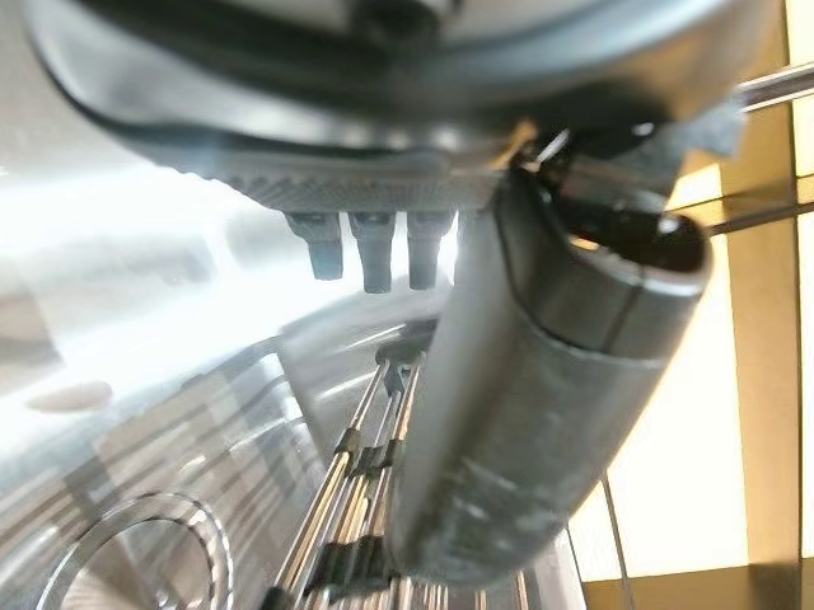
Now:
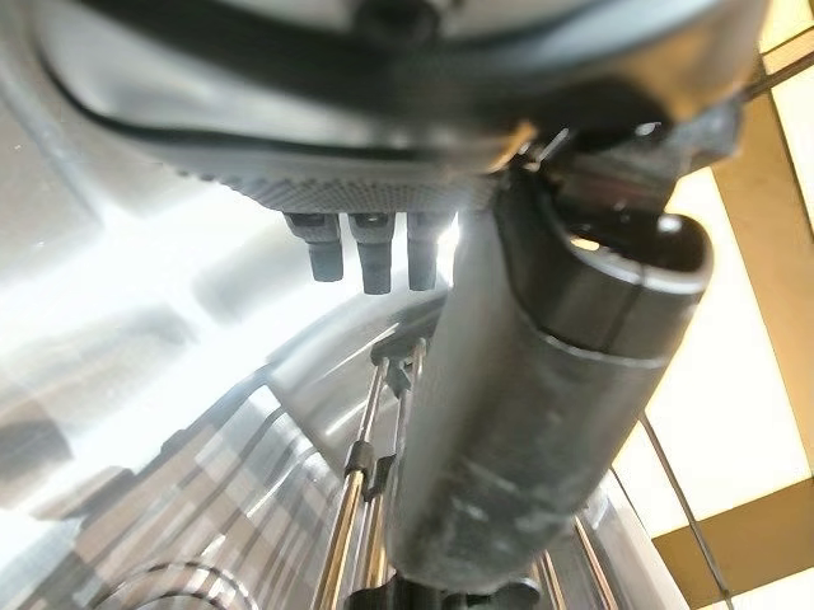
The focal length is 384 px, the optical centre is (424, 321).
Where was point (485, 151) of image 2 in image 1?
on the gripper
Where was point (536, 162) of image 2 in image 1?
on the gripper
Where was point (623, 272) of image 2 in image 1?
on the gripper
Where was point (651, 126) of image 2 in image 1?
on the gripper
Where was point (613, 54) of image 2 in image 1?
on the gripper
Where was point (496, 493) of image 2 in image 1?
on the gripper
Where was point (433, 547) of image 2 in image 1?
on the gripper
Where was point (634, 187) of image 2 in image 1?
on the gripper
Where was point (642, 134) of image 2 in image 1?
on the gripper
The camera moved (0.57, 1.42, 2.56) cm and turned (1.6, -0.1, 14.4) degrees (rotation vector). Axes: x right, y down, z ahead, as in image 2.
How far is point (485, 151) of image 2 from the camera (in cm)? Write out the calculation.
In image 1: it moves with the camera, so can't triangulate
Depth by eye ≈ 5.4 cm
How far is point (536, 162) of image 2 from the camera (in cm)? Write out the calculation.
In image 1: it moves with the camera, so can't triangulate
Depth by eye ≈ 5.5 cm
